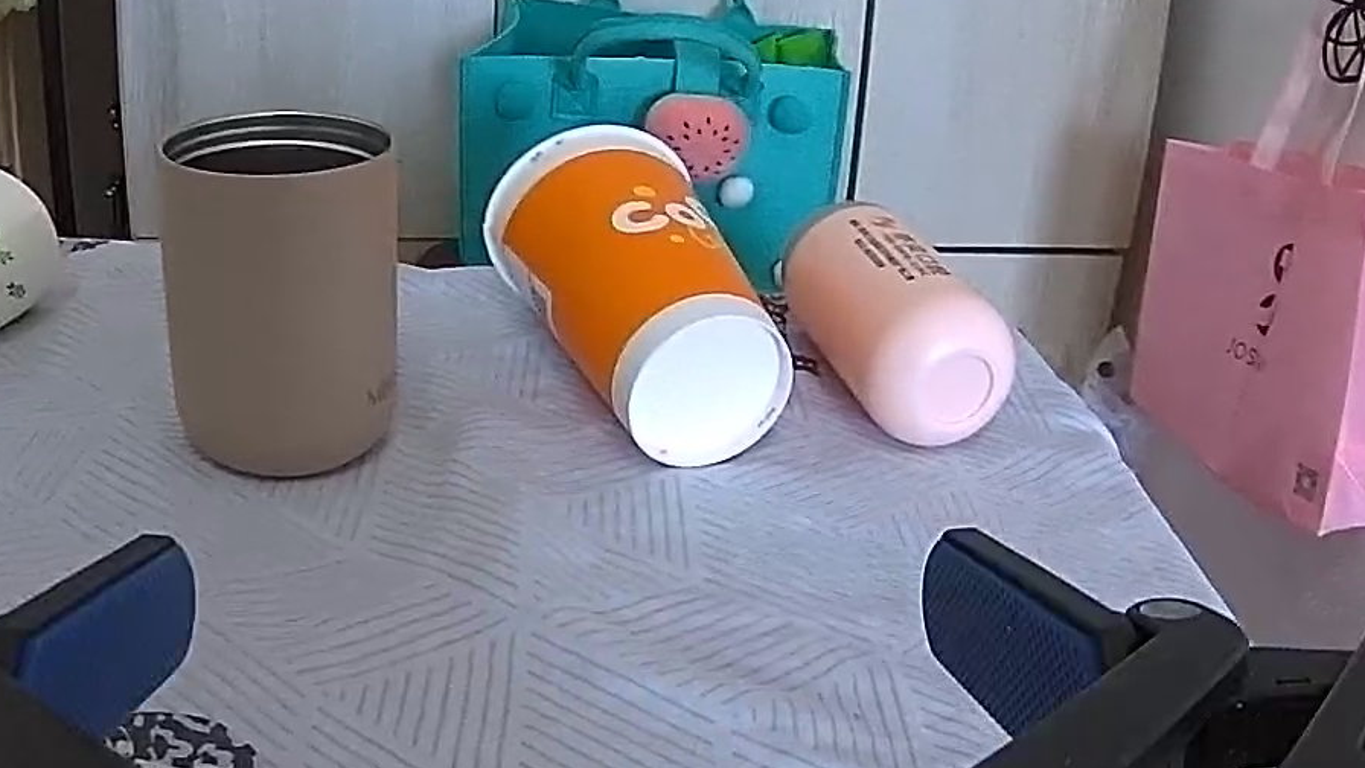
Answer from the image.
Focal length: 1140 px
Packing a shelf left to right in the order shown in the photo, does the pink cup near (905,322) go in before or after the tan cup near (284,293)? After
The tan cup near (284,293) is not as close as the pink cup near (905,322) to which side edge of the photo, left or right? Right
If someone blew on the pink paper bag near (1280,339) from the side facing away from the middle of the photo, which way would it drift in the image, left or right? Left
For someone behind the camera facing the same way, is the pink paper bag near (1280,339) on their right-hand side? Yes
